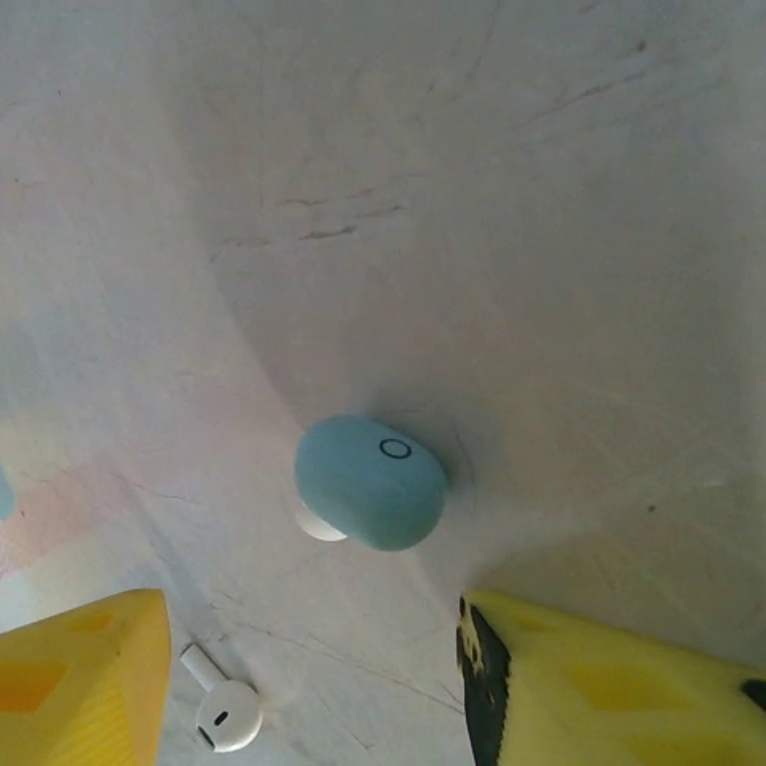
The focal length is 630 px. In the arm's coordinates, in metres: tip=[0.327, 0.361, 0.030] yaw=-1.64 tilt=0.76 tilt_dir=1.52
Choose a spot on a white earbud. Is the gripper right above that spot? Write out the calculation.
White earbud: pixel (232, 709)
Going straight down, the gripper lands at: (380, 564)
Offset right in the picture ≈ -0.038 m
Offset up in the picture ≈ -0.069 m
Picture right, in the arm's axes = (cos(yaw), sin(yaw)) = (cos(-1.64), sin(-1.64)) = (-0.069, -0.998)
Picture up, in the arm's axes = (-sin(yaw), cos(yaw)) = (0.998, -0.069)
Move = offset right × picture right + offset up × picture up = -0.038 × (-0.069, -0.998) + (-0.069) × (0.998, -0.069) = (-0.066, 0.043) m
Target = tip + move = (0.327, 0.361) + (-0.066, 0.043) = (0.261, 0.404) m
Length of the move = √((-0.066)² + 0.043²) = 0.079 m
Lined up (within 0.02 m)? 0.079 ≥ 0.02, so no
